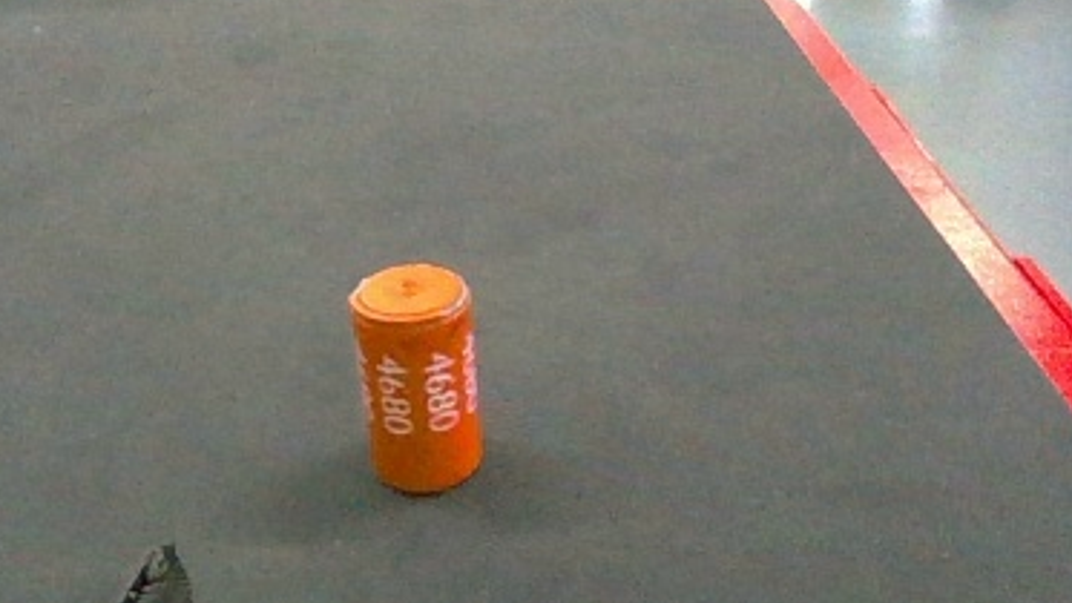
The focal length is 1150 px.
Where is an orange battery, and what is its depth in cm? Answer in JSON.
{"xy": [412, 311], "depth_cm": 40.4}
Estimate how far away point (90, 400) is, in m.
0.510
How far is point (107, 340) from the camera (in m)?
0.555
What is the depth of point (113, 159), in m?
0.757
